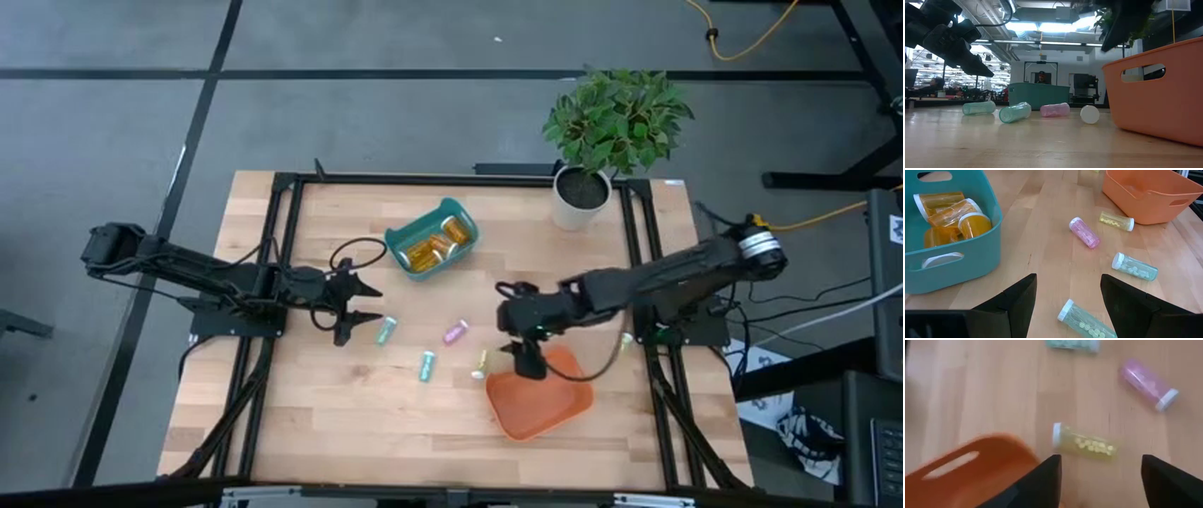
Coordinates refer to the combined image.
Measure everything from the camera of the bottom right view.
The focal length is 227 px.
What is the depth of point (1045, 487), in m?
0.078
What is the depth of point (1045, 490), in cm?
7.8
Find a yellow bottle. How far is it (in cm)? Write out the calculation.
Pixel: (1084, 442)
Opposite edges: (1052, 434), (1112, 457)
Size in the image = √((1112 − 1052)² + (457 − 434)²) = 64 px
True size ≈ 6.6 cm
Depth = focal length × true size ÷ size in the image = 227 × 6.6 ÷ 64 = 23.4 cm
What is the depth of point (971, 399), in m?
0.263
